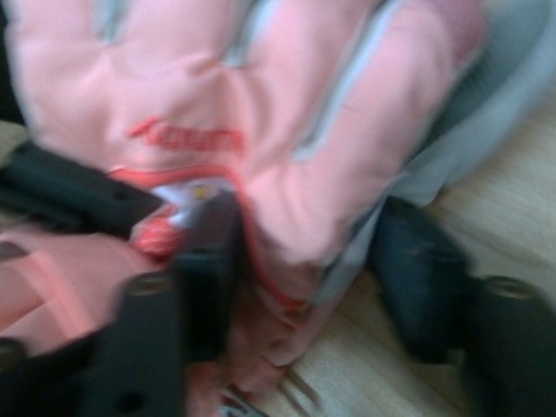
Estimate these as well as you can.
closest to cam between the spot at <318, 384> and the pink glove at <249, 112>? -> the pink glove at <249, 112>
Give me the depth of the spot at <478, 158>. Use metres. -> about 0.100 m
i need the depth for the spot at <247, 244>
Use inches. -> about 3.5 in
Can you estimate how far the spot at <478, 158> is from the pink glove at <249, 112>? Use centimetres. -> about 6.2 cm
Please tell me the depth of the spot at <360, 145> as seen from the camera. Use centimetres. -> about 7.7 cm
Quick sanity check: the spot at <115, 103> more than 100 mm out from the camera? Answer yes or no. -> no
